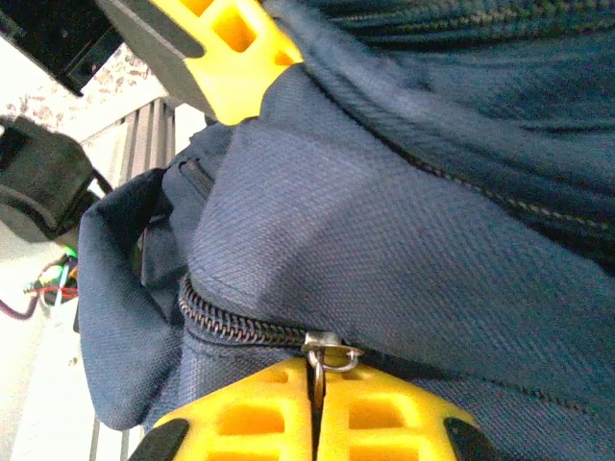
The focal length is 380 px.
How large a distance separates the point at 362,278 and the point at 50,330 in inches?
16.97

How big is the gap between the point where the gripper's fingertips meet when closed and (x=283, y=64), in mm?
81

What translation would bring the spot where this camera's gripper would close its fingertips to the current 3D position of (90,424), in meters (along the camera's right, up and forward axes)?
(-0.176, -0.118, 0.209)

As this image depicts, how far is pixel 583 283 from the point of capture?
0.062 m

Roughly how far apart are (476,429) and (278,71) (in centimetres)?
9.0

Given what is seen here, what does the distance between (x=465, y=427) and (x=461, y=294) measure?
0.022 metres

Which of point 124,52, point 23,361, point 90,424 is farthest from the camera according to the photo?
point 124,52

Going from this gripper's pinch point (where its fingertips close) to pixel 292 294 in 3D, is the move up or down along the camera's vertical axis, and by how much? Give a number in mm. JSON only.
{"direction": "up", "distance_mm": 23}

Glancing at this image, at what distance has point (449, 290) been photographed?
66 millimetres

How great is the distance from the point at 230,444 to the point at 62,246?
0.402 m

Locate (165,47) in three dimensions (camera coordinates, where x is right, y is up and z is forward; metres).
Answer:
(-0.036, 0.047, 0.095)

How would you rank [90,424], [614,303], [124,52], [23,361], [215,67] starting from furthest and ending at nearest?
1. [124,52]
2. [23,361]
3. [90,424]
4. [215,67]
5. [614,303]

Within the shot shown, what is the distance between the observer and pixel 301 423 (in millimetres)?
63

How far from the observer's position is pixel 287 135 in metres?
0.076

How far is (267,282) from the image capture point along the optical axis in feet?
0.249

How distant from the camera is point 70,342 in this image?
0.365m

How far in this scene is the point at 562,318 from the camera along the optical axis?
6.4cm

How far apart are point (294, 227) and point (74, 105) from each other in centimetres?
68.0

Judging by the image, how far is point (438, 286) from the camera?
0.218 feet

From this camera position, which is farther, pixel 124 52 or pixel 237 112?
pixel 124 52

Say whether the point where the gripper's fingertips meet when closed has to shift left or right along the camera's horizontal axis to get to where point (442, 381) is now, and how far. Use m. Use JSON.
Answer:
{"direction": "right", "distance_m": 0.030}

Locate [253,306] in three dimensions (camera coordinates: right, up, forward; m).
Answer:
(-0.011, -0.015, 0.078)

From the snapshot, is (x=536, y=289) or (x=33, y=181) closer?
(x=536, y=289)

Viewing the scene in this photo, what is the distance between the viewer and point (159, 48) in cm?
9.8

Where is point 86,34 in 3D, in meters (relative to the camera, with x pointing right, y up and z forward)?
(-0.075, 0.068, 0.126)

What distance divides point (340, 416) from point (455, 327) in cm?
2.6

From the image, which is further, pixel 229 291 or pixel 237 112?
pixel 237 112
